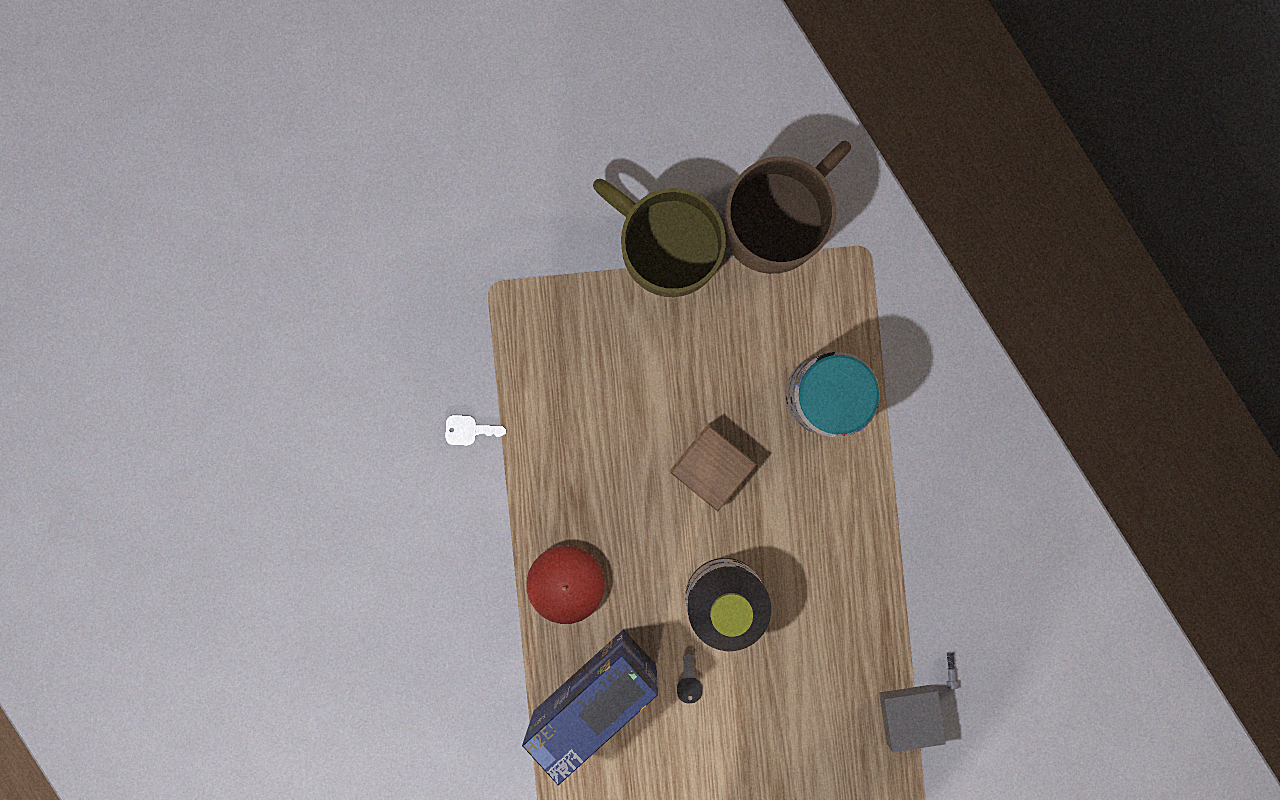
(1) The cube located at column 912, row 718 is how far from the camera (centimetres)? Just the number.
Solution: 178
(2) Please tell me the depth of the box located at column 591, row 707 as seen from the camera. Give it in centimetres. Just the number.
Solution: 164
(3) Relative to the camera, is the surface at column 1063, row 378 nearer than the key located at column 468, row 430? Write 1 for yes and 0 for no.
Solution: 0
